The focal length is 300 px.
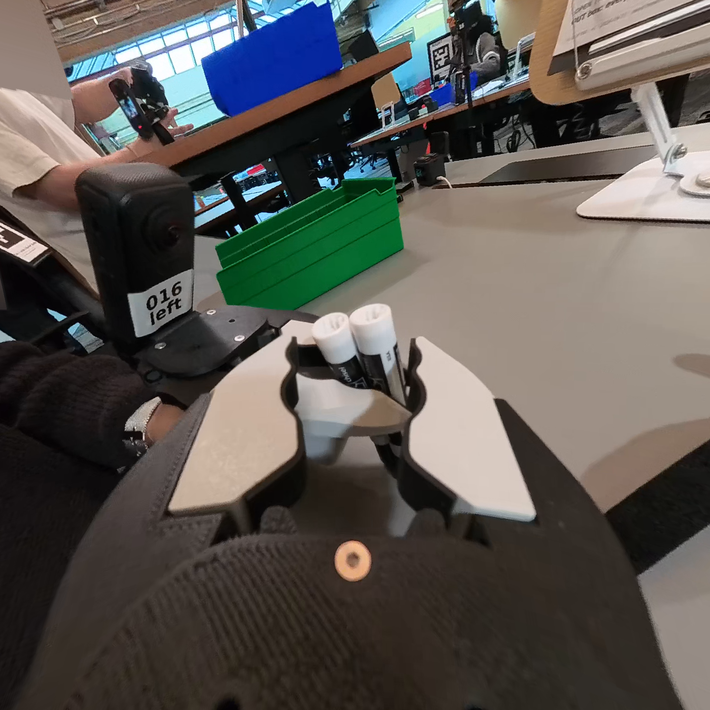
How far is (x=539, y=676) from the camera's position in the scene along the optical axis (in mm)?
39

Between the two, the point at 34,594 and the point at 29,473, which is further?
the point at 29,473

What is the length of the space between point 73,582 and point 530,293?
1.107ft

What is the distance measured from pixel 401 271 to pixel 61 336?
144.9cm

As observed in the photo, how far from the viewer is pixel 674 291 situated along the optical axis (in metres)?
0.228

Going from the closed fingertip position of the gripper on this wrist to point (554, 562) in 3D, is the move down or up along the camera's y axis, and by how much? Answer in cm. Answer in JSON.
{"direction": "down", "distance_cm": 4.5}

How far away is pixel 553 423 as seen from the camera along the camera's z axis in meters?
0.188

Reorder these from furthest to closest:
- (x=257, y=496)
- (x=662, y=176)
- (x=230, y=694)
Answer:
(x=662, y=176) → (x=257, y=496) → (x=230, y=694)

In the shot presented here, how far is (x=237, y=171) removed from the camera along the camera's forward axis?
0.679m

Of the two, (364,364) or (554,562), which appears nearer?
(554,562)

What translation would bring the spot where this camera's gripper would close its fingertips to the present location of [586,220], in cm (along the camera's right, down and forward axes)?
(27.2, -15.1, 20.4)

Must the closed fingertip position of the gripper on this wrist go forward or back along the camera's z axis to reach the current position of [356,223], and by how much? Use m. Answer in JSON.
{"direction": "forward", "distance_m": 0.280}

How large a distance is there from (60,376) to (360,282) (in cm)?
34.7

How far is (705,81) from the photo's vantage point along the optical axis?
2197 millimetres

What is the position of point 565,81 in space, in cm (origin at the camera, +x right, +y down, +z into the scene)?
(20.8, -27.0, 29.4)

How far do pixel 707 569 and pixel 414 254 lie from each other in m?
0.415

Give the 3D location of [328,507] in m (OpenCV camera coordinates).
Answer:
(-0.018, 0.103, 0.200)

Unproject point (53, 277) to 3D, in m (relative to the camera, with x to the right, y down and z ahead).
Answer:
(-1.295, -0.334, 1.278)

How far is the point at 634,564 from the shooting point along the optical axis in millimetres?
123

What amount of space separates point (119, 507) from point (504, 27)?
2.445 meters

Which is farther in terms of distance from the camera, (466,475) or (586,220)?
(586,220)

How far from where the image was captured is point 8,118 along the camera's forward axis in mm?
632

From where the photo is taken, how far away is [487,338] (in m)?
0.265

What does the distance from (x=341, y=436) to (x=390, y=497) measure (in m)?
0.079

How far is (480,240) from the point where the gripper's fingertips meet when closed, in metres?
0.349

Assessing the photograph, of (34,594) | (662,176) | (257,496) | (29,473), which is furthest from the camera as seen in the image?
(662,176)

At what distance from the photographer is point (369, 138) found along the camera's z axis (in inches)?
104.62
